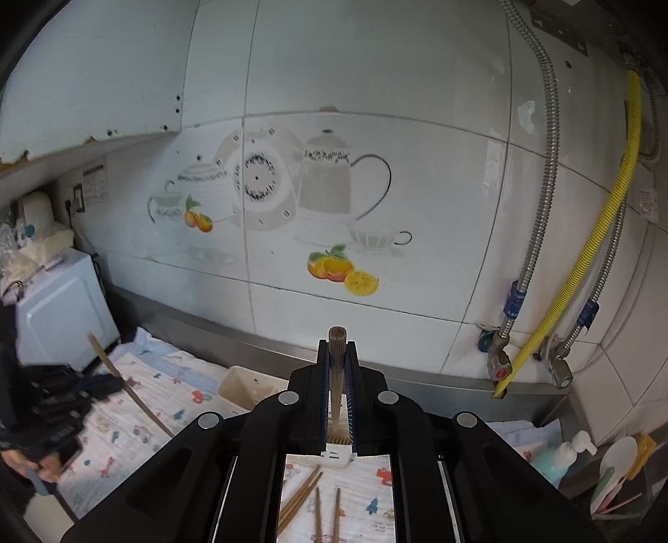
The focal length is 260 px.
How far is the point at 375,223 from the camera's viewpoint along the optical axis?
305 millimetres

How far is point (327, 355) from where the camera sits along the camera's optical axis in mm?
110

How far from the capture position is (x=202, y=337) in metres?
0.462

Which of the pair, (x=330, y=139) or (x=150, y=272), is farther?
(x=150, y=272)

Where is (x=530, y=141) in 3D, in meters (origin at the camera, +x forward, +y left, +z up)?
(0.201, -0.233, 0.169)

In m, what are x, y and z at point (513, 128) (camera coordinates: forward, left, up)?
(0.202, -0.209, 0.180)

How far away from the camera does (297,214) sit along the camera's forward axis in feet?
1.064

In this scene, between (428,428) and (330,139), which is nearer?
(428,428)

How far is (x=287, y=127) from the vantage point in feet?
0.889

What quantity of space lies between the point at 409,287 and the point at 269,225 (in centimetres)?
20.7

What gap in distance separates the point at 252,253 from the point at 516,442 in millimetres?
601

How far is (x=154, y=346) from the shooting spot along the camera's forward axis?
49.7 centimetres

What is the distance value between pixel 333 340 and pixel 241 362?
410 millimetres

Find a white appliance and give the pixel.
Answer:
(63, 309)

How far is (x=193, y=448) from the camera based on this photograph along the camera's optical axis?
5.2 centimetres

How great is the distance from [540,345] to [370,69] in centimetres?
46.3

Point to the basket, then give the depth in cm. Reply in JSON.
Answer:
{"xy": [246, 391], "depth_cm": 35.0}

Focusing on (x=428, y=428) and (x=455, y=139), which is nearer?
(x=428, y=428)

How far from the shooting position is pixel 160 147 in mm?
318
